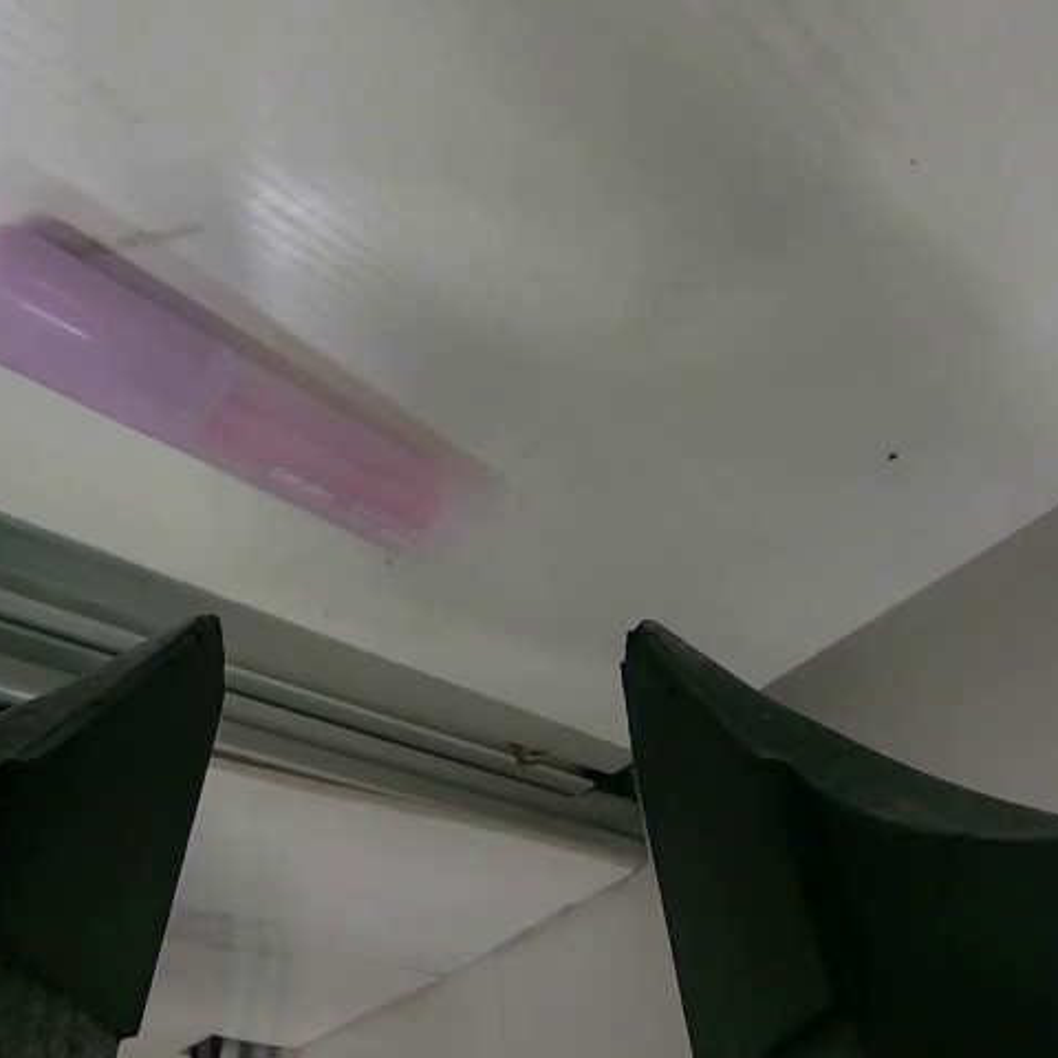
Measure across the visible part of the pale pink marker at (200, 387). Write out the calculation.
Actual size ~ 2.1 cm
Edge pixels: (172, 445), (223, 342)
Apparent size = sqrt((223 - 172)**2 + (445 - 342)**2) = 115 px
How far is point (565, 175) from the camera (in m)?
0.147
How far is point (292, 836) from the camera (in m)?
0.299
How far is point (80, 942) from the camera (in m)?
0.093
